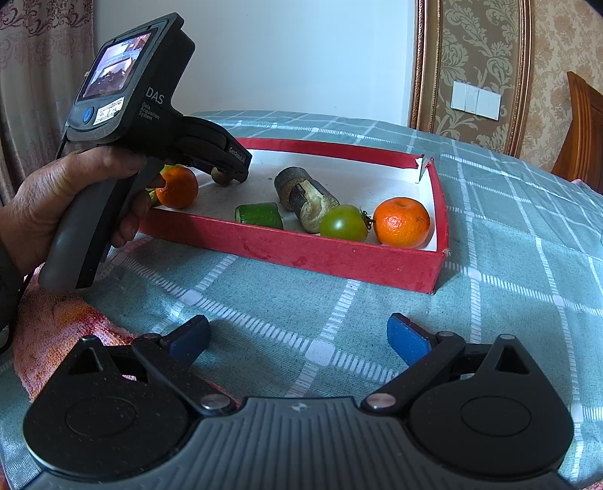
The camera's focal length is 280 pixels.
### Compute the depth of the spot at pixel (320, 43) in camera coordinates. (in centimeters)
71.1 cm.

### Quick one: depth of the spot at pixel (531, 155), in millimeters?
Depth: 719 mm.

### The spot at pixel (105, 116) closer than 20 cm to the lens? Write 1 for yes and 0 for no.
1

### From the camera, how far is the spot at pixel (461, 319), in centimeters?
Approximately 15.7 cm.

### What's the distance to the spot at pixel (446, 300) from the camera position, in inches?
It's about 6.7 in away.

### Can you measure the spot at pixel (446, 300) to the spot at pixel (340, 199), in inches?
Roughly 5.7 in in a straight line.

